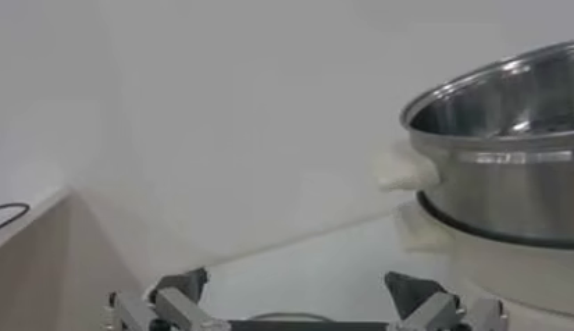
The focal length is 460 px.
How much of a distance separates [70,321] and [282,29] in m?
0.626

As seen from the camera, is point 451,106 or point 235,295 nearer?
point 451,106

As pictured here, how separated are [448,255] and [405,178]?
3.26 inches

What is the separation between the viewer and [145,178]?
0.748 meters

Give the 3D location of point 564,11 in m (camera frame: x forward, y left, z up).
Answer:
(0.681, -0.409, 0.226)

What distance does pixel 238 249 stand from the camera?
766 mm

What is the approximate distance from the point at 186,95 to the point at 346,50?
25.6 centimetres

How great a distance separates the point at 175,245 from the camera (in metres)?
0.770

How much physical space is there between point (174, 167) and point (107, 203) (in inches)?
5.21

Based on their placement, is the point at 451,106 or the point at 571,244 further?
the point at 451,106

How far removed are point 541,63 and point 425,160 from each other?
22.3cm

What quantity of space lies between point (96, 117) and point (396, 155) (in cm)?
52.4

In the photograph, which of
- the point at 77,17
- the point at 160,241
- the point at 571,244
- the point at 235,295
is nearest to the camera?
the point at 571,244

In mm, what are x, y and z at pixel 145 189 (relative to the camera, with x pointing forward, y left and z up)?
(752, 235, -40)

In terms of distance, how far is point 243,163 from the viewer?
29.04 inches

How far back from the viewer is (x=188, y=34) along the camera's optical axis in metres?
0.700

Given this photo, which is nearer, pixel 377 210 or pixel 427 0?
pixel 427 0

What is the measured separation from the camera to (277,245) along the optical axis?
2.500 ft

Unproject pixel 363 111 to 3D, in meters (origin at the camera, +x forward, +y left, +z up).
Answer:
(0.717, -0.118, 0.083)

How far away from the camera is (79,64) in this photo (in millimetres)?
713

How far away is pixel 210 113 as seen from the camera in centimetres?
72.3

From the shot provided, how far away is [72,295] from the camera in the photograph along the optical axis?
0.794m

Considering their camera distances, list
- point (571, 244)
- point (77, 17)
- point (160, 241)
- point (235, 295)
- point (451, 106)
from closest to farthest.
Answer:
point (571, 244) < point (451, 106) < point (235, 295) < point (77, 17) < point (160, 241)
